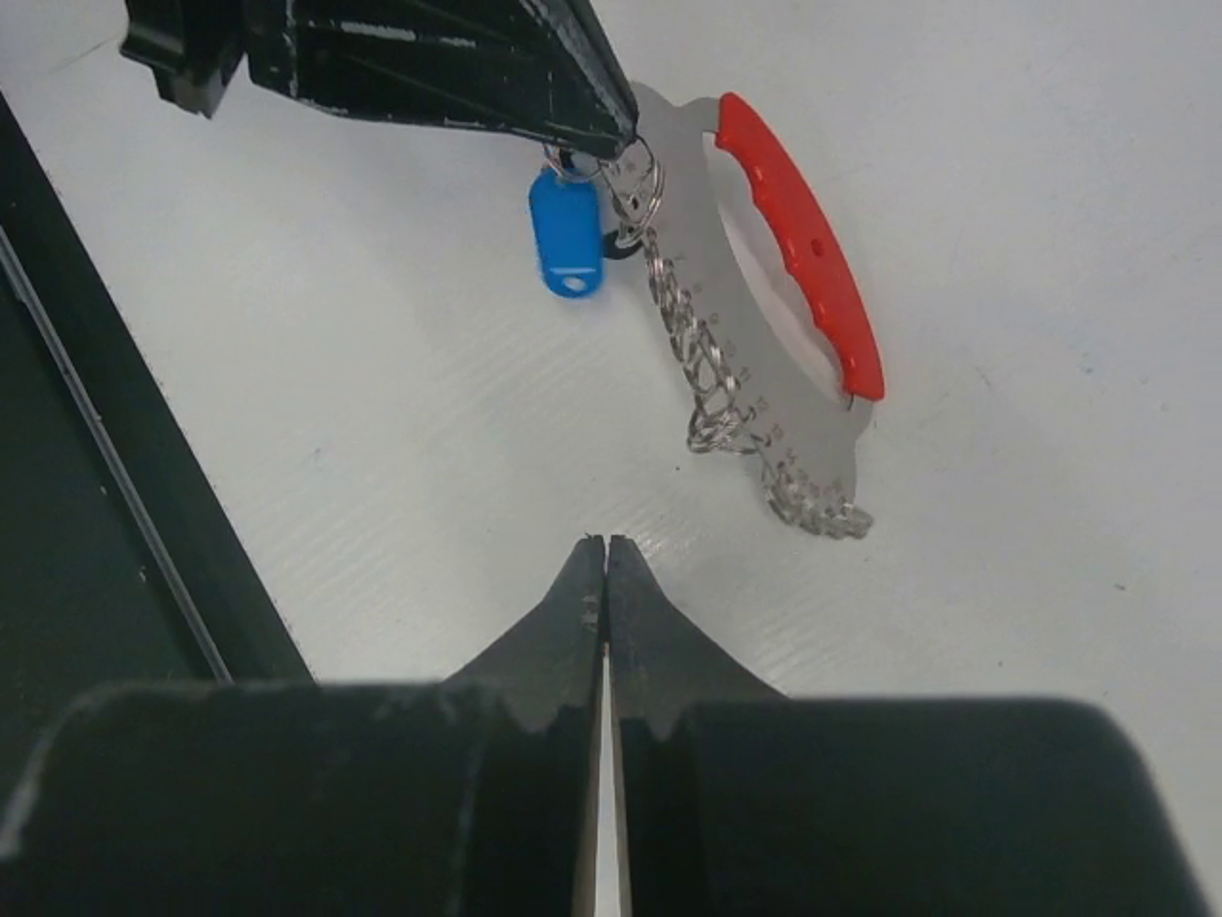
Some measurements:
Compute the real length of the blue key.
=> 1.5 in.
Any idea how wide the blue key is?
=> 0.8 in.
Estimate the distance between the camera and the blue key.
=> 9.3 in.
